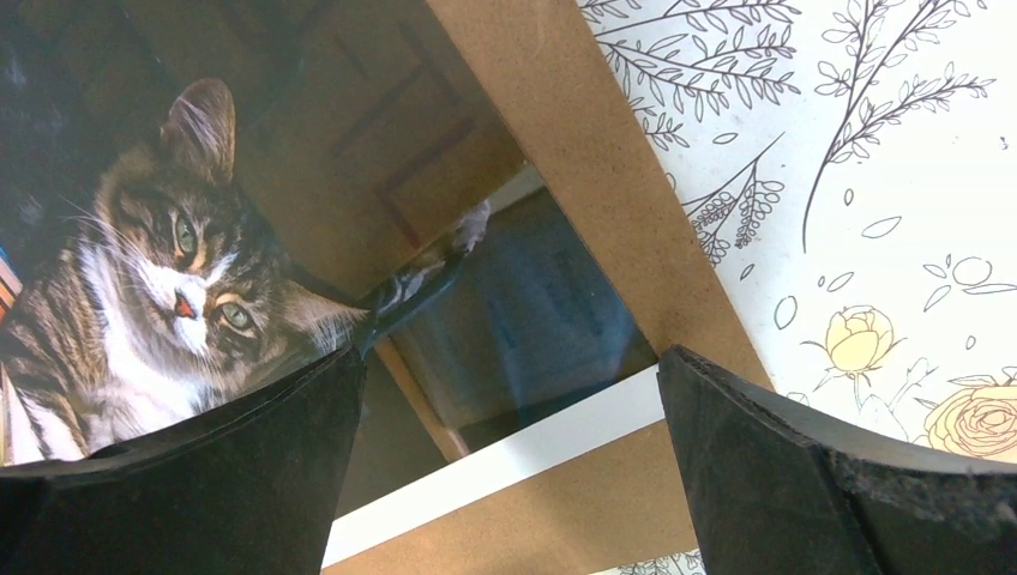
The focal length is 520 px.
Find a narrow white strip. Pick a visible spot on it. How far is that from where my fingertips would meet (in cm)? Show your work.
Where the fingertips would meet: pixel (510, 357), depth ≈ 14.9 cm
Narrow white strip: pixel (612, 413), depth ≈ 16.3 cm
Forward = object depth - fingertip depth = 16.3 - 14.9 = 1.4 cm
Right of the fingertips ≈ 3.2 cm
Down from the fingertips ≈ 2.0 cm
Total distance = sqrt(forward^2 + right^2 + down^2) = sqrt(1.4^2 + 3.2^2 + 2.0^2) = 4.0 cm
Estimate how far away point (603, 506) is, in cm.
17.4
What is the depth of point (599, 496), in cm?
17.3
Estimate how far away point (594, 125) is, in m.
0.141
